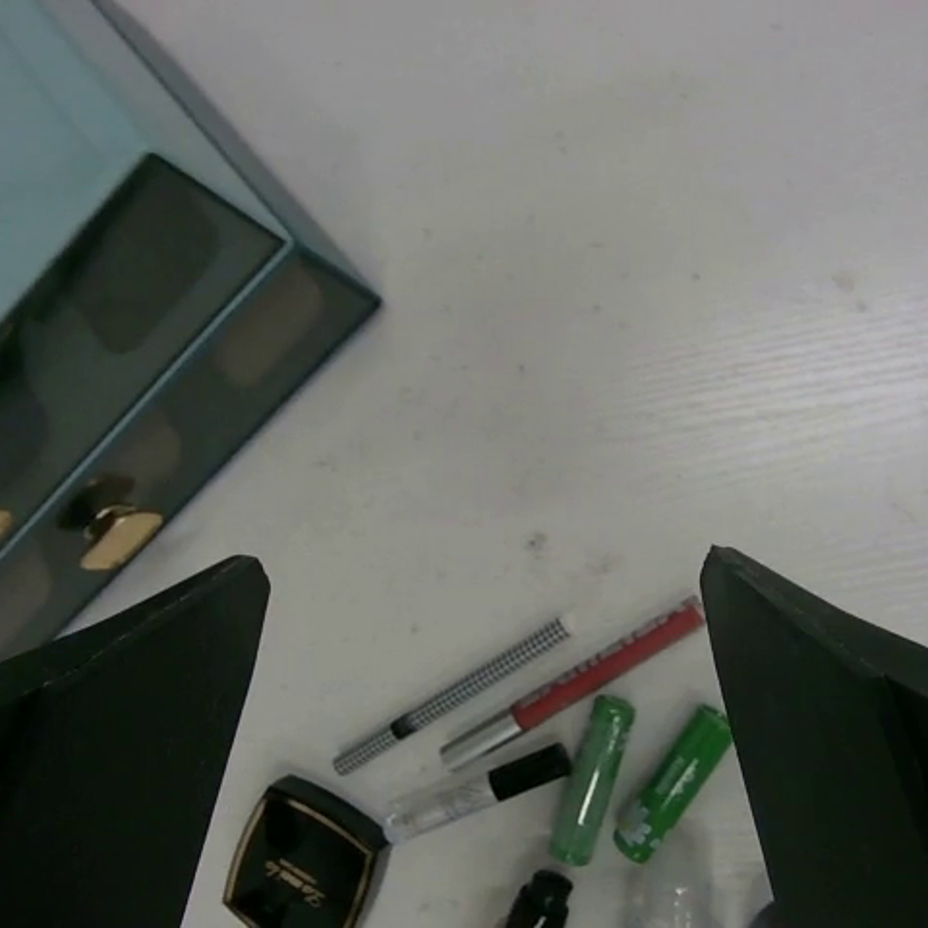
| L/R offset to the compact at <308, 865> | left: 8.5 cm |
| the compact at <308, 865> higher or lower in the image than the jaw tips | lower |
